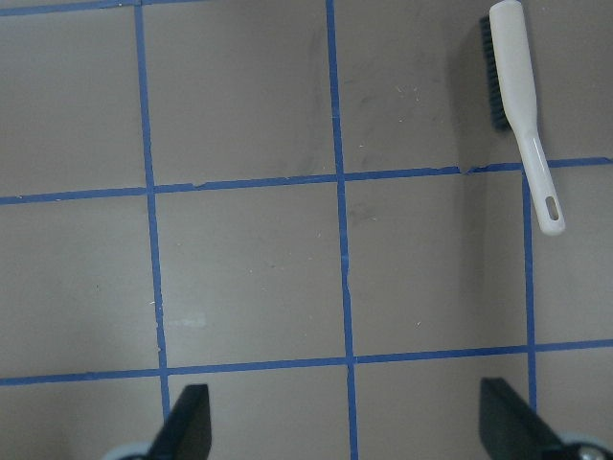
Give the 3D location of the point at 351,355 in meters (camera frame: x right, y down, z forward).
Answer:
(0.057, 0.161, 0.577)

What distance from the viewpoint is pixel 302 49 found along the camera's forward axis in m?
0.556

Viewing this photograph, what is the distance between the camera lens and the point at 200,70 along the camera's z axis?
55.8 cm

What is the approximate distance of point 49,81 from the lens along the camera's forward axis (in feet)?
1.833

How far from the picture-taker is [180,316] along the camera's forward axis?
0.574m

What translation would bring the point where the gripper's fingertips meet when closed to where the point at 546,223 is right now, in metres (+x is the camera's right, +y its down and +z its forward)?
(0.245, -0.066, 0.318)

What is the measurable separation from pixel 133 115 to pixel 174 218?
139 millimetres

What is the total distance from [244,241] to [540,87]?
0.421 metres

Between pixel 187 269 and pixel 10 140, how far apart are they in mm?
278

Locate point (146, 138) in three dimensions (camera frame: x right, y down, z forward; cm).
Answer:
(-20.5, -11.8, 56.3)

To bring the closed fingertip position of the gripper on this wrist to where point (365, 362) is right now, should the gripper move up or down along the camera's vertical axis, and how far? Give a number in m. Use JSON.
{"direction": "down", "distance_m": 0.113}

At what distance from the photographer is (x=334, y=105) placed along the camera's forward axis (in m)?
0.560

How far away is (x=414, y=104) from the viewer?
0.560m

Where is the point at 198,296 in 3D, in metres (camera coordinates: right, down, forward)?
(-0.141, 0.084, 0.573)

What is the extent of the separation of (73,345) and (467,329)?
51.2cm

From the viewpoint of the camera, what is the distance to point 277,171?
56.5cm

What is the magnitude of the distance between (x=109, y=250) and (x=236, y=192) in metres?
0.179

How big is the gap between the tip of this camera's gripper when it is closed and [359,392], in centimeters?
45.0

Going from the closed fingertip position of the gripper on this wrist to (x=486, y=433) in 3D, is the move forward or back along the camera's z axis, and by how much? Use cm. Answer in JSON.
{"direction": "back", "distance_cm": 2.0}

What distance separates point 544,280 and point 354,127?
1.026ft

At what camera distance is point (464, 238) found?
569 mm

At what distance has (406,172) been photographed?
0.564 meters
